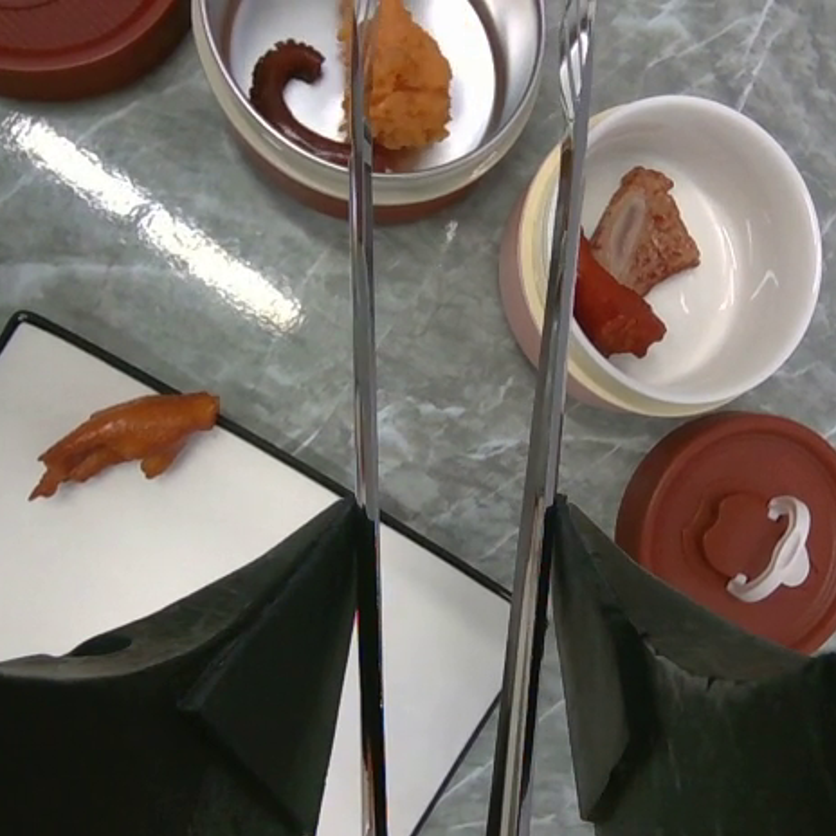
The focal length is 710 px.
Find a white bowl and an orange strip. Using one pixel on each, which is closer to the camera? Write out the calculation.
White bowl: pixel (754, 218), depth: about 28.2 cm
Orange strip: pixel (123, 440), depth: about 23.0 cm
Compare the depths: 23.0 < 28.2
Closer: orange strip
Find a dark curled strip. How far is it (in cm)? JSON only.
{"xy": [269, 78], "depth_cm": 24.7}
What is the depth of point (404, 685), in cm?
26.9
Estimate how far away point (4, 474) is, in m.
0.23
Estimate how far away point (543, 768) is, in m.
0.30
